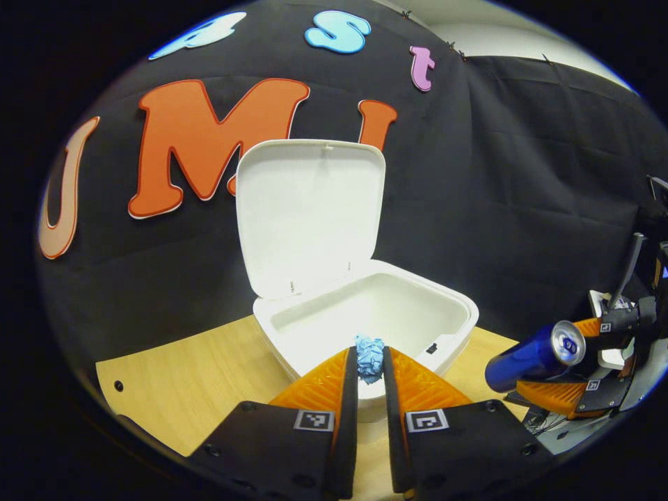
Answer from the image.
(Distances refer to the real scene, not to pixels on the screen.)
Euclidean pixel column 209, row 191–pixel column 382, row 351	43 centimeters
measured depth of pixel column 495, row 128	50 centimeters
pixel column 209, row 191 camera depth	38 centimeters
spatial distance pixel column 243, row 207 to pixel column 409, row 95	72 centimeters
